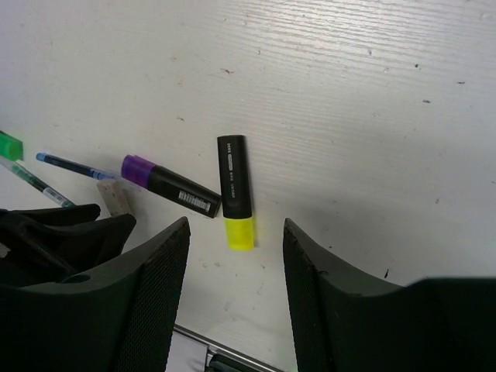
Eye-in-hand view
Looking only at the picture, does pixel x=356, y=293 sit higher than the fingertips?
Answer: No.
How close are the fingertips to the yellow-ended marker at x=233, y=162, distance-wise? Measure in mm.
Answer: Approx. 118mm.
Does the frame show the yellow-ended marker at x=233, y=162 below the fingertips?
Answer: No.
